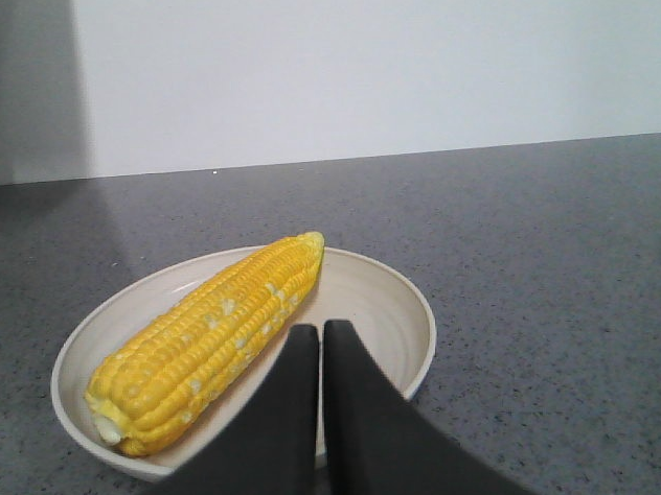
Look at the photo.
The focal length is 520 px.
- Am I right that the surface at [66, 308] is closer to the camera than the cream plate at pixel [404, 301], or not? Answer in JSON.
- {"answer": false}
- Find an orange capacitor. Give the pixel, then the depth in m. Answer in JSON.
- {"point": null, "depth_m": null}
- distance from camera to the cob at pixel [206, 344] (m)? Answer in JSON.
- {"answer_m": 0.246}
